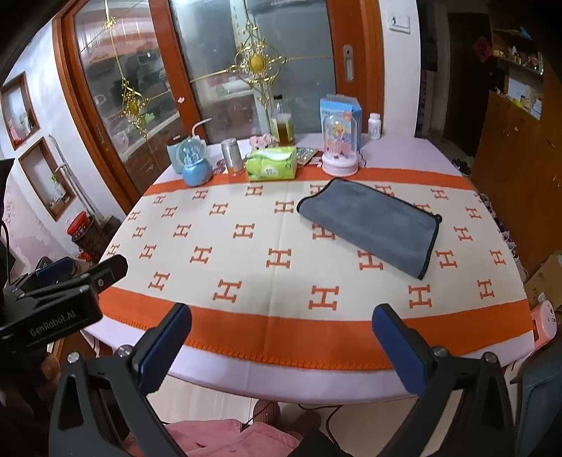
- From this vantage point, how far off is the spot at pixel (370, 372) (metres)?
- Approx. 0.251 m
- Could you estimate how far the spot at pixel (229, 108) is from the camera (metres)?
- Approx. 0.793 m
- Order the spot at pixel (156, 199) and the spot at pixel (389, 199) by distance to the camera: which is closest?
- The spot at pixel (389, 199)
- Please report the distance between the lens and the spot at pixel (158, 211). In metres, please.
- Approx. 0.591 m
